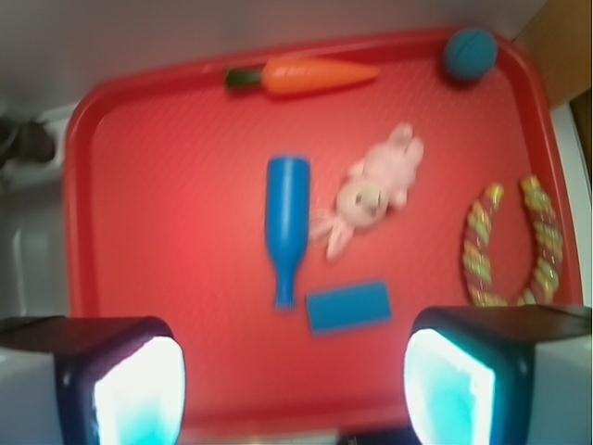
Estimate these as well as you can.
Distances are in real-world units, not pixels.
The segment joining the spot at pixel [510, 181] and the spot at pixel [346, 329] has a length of 7 inches.
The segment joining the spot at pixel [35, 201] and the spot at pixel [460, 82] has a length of 16 inches.
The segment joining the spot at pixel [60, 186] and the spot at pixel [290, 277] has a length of 9 inches.
